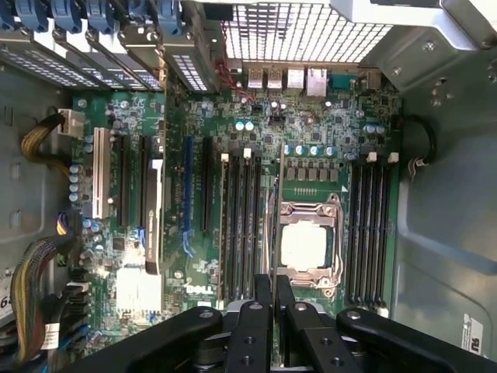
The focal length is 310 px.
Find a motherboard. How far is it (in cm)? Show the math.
Position in the image: (203, 192)
Endpoints: (83, 217), (396, 209)
Span in the image = sqrt((396 - 83)**2 + (217 - 209)**2) = 313 px
Real span ~ 30.5 cm
Depth = focal length * real span / span in the image = 310 * 30.5 / 313 = 30.2 cm
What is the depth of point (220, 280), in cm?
27.8
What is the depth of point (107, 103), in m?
0.297
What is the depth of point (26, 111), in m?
0.249
